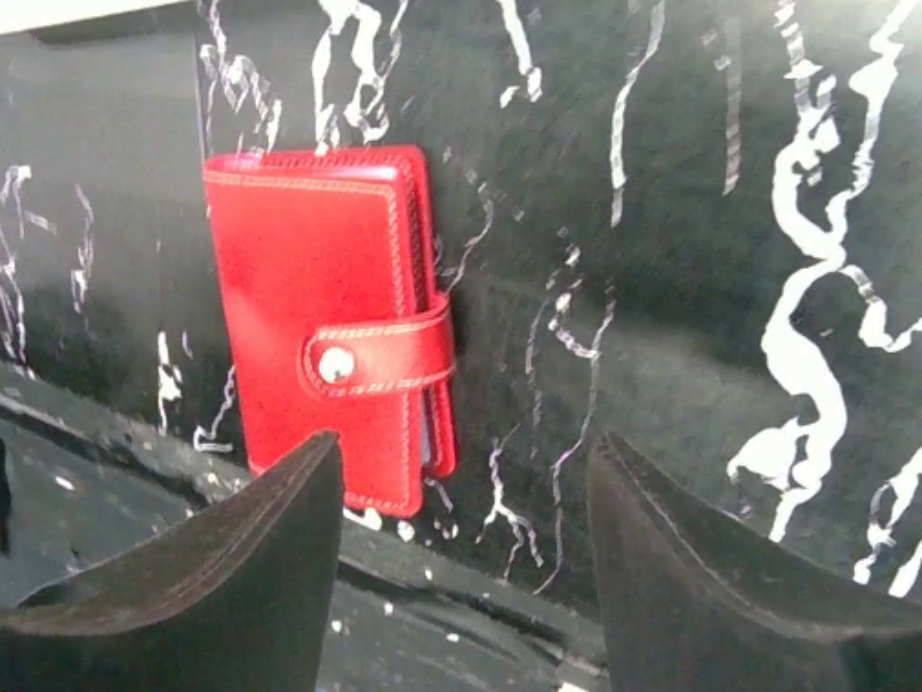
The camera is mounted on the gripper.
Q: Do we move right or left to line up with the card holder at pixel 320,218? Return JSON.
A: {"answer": "left"}
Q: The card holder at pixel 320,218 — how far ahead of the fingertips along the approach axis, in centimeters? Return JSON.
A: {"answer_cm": 9.2}
